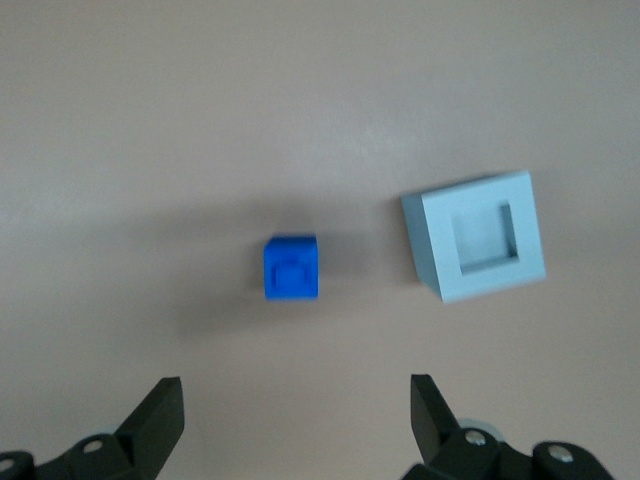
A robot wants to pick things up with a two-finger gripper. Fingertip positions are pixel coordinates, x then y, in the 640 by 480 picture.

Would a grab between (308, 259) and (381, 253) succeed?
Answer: No

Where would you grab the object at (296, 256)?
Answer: [[255, 267], [329, 265]]

